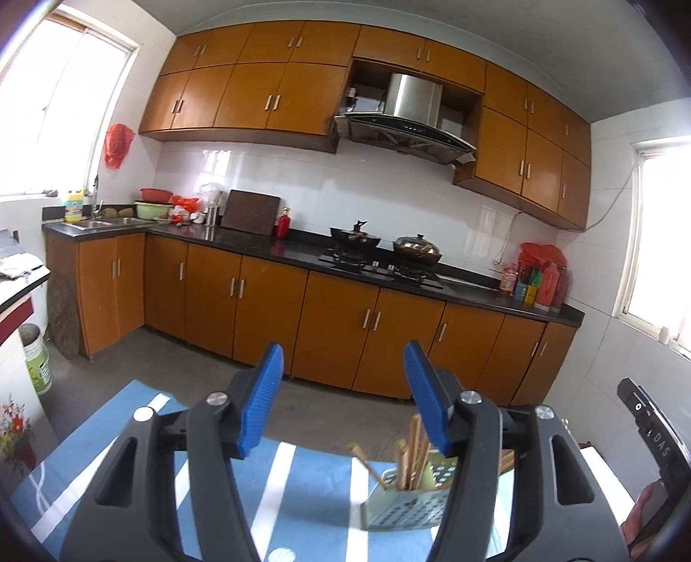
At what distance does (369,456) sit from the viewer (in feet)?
3.507

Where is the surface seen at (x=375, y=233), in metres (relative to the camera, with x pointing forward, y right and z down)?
(1.844, 0.216, -0.341)

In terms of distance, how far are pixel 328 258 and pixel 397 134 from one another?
848mm

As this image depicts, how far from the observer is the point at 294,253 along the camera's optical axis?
149.0cm

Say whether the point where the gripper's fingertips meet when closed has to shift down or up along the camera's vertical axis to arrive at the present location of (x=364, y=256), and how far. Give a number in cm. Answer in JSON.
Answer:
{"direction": "up", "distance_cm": 19.1}

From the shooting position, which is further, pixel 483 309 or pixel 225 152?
pixel 225 152

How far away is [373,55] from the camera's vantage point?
1.230 metres

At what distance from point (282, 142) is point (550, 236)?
2292 mm

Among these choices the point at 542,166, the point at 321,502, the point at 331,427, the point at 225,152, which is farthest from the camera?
the point at 225,152

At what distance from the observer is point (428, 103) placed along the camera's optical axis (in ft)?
4.413

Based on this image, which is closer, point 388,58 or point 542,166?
point 388,58

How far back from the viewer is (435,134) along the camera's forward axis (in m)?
1.267

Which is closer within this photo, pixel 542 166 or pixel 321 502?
pixel 321 502

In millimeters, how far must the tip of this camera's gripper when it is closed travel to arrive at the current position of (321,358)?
1393

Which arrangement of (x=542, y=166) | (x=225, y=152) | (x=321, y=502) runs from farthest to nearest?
1. (x=225, y=152)
2. (x=542, y=166)
3. (x=321, y=502)

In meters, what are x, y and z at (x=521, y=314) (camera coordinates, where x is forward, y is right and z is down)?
(1.347, 1.072, 0.196)

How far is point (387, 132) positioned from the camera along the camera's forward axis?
4.605 feet

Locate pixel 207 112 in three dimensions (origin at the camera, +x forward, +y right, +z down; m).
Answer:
(1.350, -0.927, -1.150)

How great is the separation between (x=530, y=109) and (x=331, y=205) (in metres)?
1.672

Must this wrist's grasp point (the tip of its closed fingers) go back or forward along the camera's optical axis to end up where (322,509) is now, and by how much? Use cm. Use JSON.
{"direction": "forward", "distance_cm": 15.0}

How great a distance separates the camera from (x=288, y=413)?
1249mm

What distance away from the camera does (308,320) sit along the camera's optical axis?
1408mm

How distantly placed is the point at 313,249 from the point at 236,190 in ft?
2.524

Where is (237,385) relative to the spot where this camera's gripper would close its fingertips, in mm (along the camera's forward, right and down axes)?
(-36, -43, 7)

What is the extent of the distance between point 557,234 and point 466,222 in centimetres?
96.2

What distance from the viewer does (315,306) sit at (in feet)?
4.553

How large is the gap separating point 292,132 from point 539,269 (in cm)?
196.9
